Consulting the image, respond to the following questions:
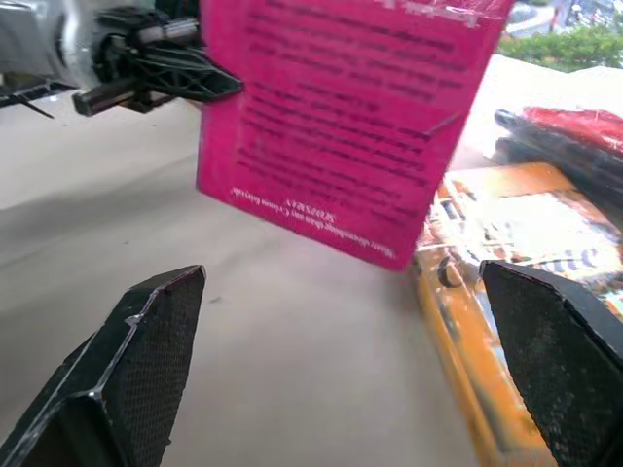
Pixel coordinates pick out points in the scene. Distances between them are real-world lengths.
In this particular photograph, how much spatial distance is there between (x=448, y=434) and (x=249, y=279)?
0.15 meters

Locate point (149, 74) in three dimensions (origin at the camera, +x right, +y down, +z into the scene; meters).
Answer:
(-0.093, -0.095, 0.226)

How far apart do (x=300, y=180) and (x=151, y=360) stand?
156 mm

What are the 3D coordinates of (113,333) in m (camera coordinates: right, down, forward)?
(-0.034, 0.017, 0.066)

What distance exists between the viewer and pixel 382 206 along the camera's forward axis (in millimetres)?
204

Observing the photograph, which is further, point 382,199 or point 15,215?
point 15,215

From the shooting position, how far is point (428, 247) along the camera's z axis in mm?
250

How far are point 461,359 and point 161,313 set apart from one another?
166 mm

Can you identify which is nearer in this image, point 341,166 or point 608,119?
point 341,166

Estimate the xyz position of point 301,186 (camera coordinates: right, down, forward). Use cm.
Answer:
(-0.3, -2.7, 21.7)

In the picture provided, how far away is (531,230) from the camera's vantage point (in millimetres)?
262

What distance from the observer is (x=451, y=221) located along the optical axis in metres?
0.27

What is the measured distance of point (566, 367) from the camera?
69 mm

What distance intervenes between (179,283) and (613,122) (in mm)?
375

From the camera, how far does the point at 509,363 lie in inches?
3.46

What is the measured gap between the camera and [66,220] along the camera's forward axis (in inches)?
13.26

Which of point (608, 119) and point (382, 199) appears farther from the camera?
point (608, 119)

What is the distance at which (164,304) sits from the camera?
0.08 metres

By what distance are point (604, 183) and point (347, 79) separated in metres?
0.24

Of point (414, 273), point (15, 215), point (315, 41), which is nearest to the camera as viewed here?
point (315, 41)

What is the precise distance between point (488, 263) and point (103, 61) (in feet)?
0.80

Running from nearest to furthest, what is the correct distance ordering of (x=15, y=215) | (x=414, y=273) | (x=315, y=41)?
1. (x=315, y=41)
2. (x=414, y=273)
3. (x=15, y=215)

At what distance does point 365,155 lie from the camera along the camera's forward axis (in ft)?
0.62
